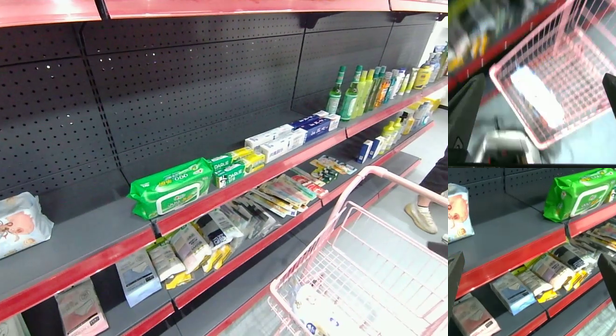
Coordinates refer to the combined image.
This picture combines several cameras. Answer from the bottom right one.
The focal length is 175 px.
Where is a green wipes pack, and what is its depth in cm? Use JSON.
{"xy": [580, 192], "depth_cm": 41.0}
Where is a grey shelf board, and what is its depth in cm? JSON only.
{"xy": [503, 231], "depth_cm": 44.5}
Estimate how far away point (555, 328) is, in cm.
107.3
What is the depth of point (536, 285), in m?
0.793
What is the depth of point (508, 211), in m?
0.535
